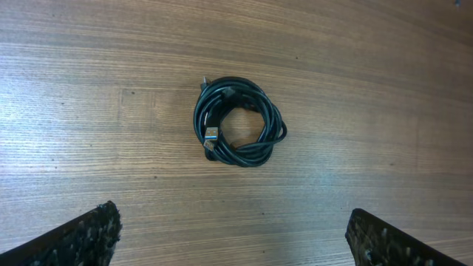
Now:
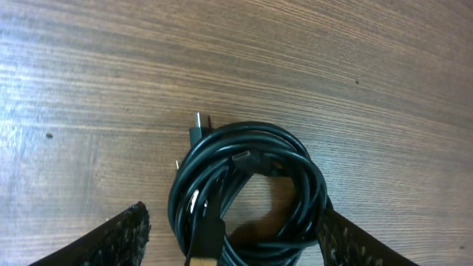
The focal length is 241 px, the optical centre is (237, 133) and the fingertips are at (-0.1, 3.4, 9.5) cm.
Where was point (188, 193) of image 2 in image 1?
[202, 114]
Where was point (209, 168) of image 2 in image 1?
[211, 100]
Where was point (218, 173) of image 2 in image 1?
[216, 103]
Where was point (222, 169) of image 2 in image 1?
[218, 101]
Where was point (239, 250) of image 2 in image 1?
[233, 148]
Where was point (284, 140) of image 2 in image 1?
[250, 85]
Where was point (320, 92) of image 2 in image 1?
[273, 65]
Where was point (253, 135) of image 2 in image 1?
[232, 82]
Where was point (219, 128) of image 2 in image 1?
[215, 80]
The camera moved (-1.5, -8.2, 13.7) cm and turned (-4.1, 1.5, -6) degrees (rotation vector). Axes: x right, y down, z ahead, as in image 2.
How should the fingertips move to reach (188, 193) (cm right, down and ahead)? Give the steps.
Same point in image 1: (202, 114)
Lens distortion: small
Corrected for the turn = (202, 114) rotated by (4.1, -1.5, 6) degrees = (198, 92)
Shift in y = 92 - 193 = -101 px
Pixels from centre = 92 - 133 = -41 px
Depth = (focal length · move down - pixels from centre · move ahead) / shift = (241 · (-8.2) - (-41) · 13.7) / (-101) = (-1976.2 - (-561.7)) / (-101) = -1414.5 / (-101) = 14.0 cm
Right of the camera = (x - centre x) · depth / focal length = (188 - 237) · 14.0 / 241 = -2.8 cm
Down from the camera = (y - centre y) · depth / focal length = (193 - 133) · 14.0 / 241 = 3.5 cm
Offset = (right, down, depth) - fingertips = (-2.8, 3.5, 14.0) - (-0.1, 3.4, 9.5) = (-2.7, 0.1, 4.5) cm
Between the fingers? no
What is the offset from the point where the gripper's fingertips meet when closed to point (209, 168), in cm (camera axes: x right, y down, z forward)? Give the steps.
Same point in image 1: (211, 100)
Lens distortion: small
Corrected for the turn = (211, 100) rotated by (4.1, -1.5, 6) degrees = (209, 79)
Shift in y = 79 - 168 = -89 px
Pixels from centre = 79 - 133 = -54 px
Depth = (focal length · move down - pixels from centre · move ahead) / shift = (241 · (-8.2) - (-54) · 13.7) / (-89) = (-1976.2 - (-739.8)) / (-89) = -1236.4 / (-89) = 13.9 cm
Right of the camera = (x - centre x) · depth / focal length = (209 - 237) · 13.9 / 241 = -1.6 cm
Down from the camera = (y - centre y) · depth / focal length = (168 - 133) · 13.9 / 241 = 2.0 cm
Offset = (right, down, depth) - fingertips = (-1.6, 2.0, 13.9) - (-0.1, 3.4, 9.5) = (-1.5, -1.4, 4.4) cm
Between the fingers? no
